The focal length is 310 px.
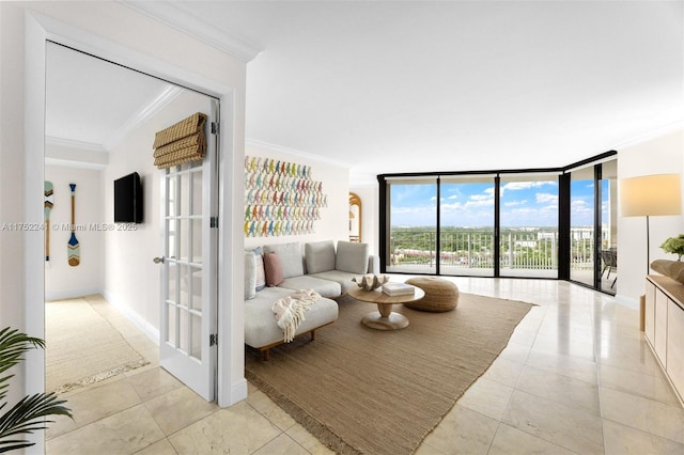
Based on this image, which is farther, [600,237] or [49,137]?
[600,237]

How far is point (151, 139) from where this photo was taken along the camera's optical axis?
2.93 metres

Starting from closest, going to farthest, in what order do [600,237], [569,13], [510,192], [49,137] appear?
[569,13]
[49,137]
[600,237]
[510,192]

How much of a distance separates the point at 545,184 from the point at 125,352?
7761 mm

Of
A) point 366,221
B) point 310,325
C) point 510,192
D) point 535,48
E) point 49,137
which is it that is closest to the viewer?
point 535,48

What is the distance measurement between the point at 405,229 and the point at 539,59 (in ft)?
18.2

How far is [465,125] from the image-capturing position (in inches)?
142

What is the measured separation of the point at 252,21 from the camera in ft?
5.79

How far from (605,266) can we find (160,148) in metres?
6.36

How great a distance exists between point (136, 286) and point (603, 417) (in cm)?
422

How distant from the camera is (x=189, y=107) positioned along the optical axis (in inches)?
90.0

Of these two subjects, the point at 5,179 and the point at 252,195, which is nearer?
the point at 5,179

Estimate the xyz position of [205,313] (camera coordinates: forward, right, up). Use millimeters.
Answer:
(2043, -913, -576)

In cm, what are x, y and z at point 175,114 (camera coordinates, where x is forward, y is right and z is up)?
(249, -136, 92)

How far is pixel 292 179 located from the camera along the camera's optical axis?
16.1 ft

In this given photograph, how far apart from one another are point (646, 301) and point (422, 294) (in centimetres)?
221

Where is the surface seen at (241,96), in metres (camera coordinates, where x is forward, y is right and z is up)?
(2.04, -0.68, 0.88)

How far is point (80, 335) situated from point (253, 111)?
2.92 metres

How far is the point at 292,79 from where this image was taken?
248 cm

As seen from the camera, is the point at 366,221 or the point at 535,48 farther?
the point at 366,221

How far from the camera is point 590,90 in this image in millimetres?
2627

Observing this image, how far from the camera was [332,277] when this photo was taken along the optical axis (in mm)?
4500

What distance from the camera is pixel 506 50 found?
2035mm
